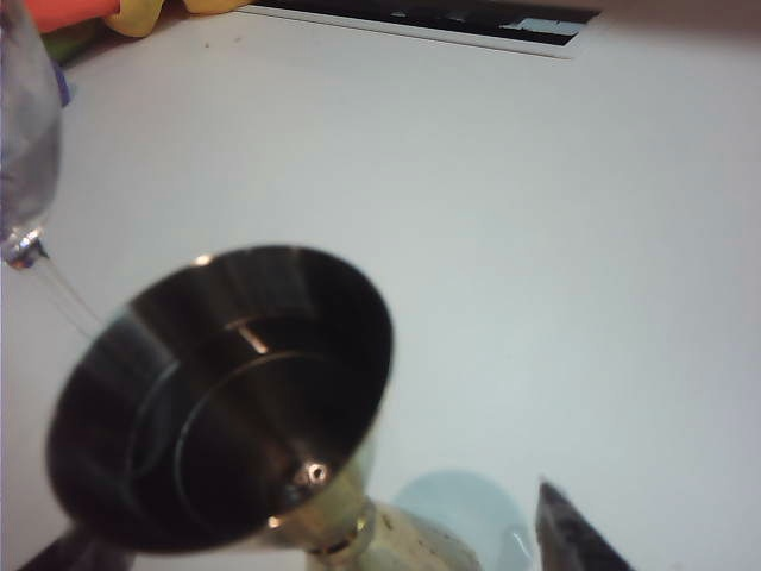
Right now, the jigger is 1.1 in from the gripper tips.
